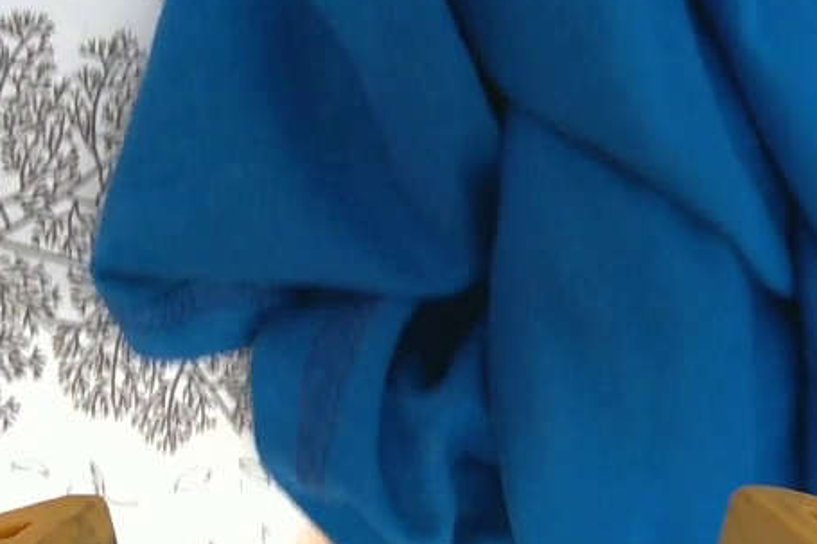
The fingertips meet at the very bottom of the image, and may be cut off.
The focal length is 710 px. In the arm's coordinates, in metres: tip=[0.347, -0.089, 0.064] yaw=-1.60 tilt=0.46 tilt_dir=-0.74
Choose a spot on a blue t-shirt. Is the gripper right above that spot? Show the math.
Blue t-shirt: pixel (564, 148)
Spot straight below the gripper: (363, 448)
Error right in the image ≈ 0.031 m
Error up in the image ≈ 0.051 m
Image right, in the arm's axes = (cos(yaw), sin(yaw)) = (cos(-1.60), sin(-1.60)) = (-0.029, -1.000)
Image up, in the arm's axes = (-sin(yaw), cos(yaw)) = (1.000, -0.029)
Move = error right × image right + error up × image up = 0.031 × (-0.029, -1.000) + 0.051 × (1.000, -0.029) = (0.050, -0.032) m
Goal = tip + move = (0.347, -0.089) + (0.050, -0.032) = (0.397, -0.121) m
Distance to move = √(0.050² + (-0.032)²) = 0.059 m
Lined up (within 0.02 m)? 0.059 ≥ 0.02, so no
